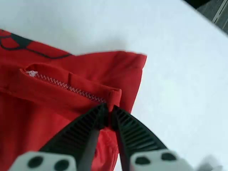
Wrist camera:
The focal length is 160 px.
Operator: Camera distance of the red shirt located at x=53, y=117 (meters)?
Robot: 0.188 m
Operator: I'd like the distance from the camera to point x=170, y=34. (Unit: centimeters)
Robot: 25.8 cm
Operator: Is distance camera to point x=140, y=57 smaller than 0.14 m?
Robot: no
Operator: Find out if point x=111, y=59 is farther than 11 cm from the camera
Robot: yes
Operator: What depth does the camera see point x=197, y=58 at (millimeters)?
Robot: 265 mm
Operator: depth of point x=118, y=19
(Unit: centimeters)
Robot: 24.4 cm
